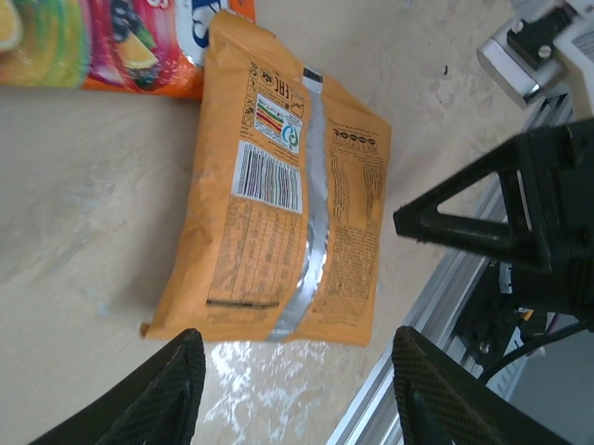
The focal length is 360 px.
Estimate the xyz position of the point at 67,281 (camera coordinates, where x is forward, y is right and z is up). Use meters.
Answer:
(0.179, -0.113, -0.031)

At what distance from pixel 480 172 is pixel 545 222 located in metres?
0.037

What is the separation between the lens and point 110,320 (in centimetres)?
18.8

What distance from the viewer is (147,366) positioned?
7.3 centimetres

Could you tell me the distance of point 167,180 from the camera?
207 millimetres

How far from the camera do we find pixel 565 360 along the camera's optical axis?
449mm

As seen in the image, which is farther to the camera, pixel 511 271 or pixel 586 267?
pixel 511 271

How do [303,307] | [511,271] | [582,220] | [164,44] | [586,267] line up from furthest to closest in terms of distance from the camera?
[511,271], [586,267], [303,307], [164,44], [582,220]

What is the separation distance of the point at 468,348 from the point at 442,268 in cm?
8.4

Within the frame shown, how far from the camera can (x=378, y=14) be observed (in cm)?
30.5

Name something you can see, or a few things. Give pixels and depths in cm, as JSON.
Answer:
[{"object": "packet", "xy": [279, 185], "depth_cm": 19.9}]

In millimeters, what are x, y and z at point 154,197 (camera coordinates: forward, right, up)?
(203, -78, 13)

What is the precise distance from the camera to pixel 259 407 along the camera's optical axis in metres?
0.229

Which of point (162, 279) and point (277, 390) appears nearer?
point (162, 279)

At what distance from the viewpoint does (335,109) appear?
0.834ft

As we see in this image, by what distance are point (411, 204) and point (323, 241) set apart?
55 millimetres

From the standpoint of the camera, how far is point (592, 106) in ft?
0.544
